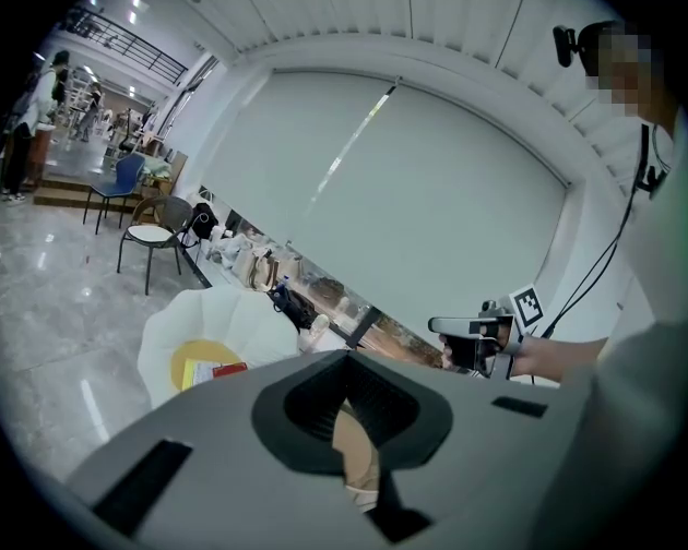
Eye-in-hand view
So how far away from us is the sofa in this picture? 83.4 centimeters
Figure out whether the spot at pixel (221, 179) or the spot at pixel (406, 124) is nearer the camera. the spot at pixel (406, 124)
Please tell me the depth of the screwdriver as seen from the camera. not in frame
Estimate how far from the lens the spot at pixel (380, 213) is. 105.5 centimeters
